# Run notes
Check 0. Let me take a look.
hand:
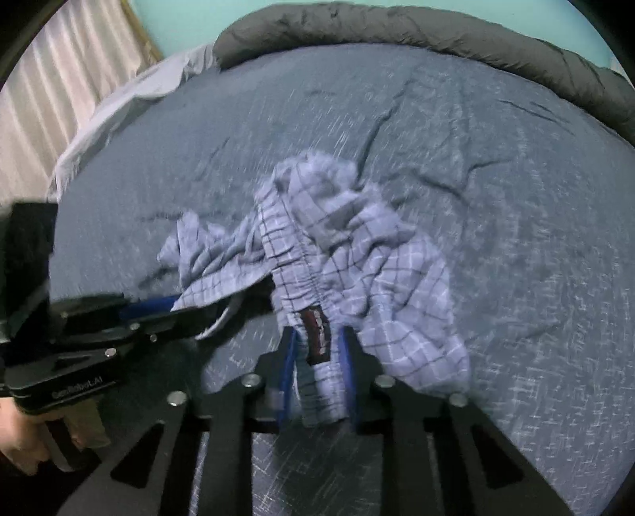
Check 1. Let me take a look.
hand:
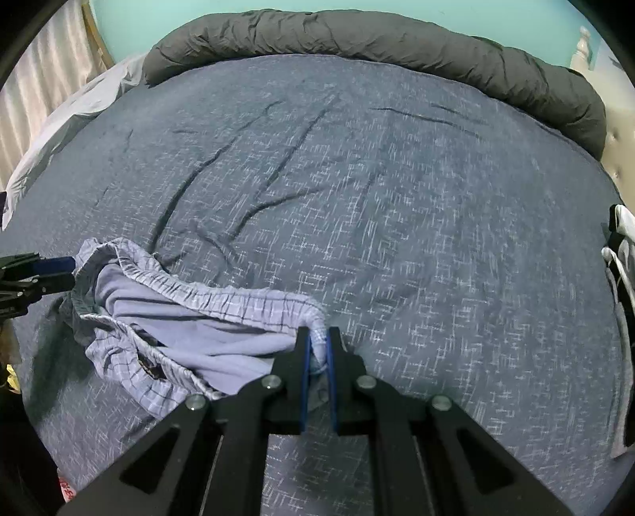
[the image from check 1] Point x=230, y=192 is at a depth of 25.5 cm.
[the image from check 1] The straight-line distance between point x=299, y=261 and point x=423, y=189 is 16.5 cm.
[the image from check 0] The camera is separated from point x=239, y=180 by 24.3 cm.
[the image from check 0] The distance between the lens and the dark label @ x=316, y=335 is 11.4 cm.
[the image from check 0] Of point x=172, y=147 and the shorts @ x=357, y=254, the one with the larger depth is point x=172, y=147.
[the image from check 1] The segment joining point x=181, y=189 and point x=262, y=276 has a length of 17.4 cm.
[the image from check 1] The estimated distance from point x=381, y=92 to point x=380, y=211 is 34.5 cm.
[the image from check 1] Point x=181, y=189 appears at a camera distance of 26.4 cm.
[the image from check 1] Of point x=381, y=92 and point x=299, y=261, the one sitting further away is point x=381, y=92.
